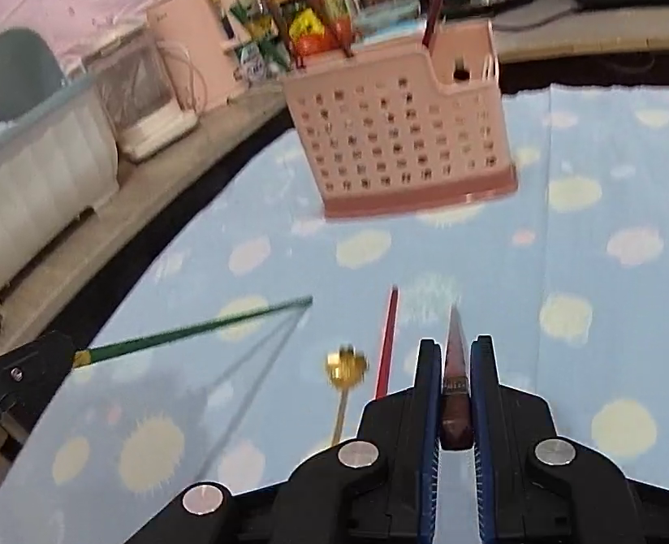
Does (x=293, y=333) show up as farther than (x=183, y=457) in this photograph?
Yes

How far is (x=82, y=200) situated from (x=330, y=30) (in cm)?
68.1

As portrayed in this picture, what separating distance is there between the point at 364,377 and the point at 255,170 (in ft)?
1.325

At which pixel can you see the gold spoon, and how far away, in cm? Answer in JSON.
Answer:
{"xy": [344, 368], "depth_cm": 31.6}

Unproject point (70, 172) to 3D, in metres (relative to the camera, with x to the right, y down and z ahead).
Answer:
(-0.373, -0.124, 0.618)

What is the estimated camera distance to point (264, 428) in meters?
0.314

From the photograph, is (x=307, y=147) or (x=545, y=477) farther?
(x=307, y=147)

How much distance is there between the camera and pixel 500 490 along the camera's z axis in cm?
6.6

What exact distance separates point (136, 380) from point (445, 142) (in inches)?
13.07

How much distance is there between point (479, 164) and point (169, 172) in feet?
1.508

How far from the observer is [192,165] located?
0.668 m

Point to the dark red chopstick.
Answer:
[455,360]

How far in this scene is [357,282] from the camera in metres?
0.392

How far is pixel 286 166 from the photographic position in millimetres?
622

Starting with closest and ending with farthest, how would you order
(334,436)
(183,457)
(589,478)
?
(589,478) → (334,436) → (183,457)

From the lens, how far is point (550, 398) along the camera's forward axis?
24.7cm

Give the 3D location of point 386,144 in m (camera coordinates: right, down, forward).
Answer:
(0.043, -0.108, 0.419)

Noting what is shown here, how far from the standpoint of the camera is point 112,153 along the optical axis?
685mm

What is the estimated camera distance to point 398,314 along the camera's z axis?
1.138 feet
